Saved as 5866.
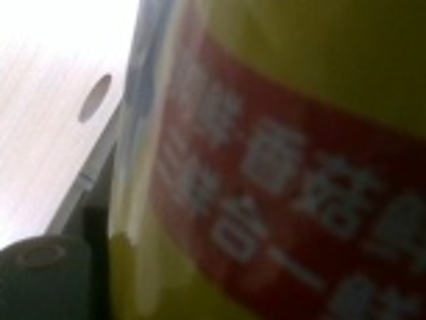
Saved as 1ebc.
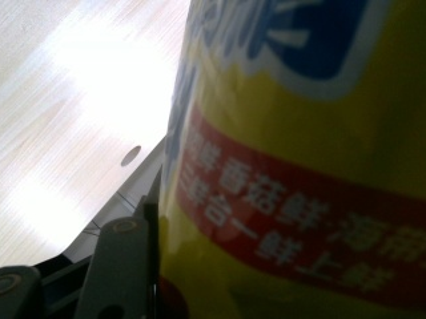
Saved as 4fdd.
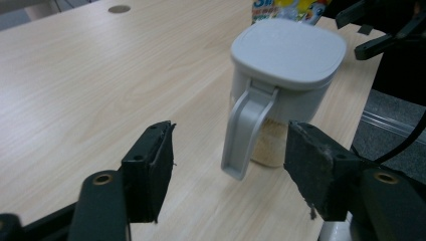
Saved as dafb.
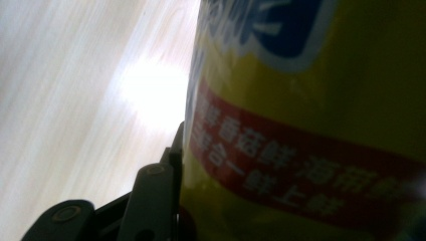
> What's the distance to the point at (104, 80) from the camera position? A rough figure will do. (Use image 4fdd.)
12 in.
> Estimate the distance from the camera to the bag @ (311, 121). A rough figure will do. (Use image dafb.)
2 in.
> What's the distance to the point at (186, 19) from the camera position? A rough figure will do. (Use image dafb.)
13 in.
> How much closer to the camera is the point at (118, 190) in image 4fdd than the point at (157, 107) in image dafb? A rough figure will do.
10 in.
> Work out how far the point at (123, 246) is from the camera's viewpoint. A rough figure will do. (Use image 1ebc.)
3 in.
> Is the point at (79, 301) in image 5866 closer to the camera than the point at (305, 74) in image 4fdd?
Yes.
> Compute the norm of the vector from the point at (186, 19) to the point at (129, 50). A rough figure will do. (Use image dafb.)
5 in.
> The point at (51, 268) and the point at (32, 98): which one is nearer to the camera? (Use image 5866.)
The point at (51, 268).
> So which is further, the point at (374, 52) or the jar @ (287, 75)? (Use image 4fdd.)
The point at (374, 52).
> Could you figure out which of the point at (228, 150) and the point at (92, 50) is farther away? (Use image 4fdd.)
The point at (92, 50).
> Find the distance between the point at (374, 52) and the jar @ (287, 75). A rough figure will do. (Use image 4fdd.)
9 in.
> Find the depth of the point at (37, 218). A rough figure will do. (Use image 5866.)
21 in.
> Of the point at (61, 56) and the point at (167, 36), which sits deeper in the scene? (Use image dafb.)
The point at (167, 36).
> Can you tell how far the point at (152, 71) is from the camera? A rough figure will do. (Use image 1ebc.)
14 in.
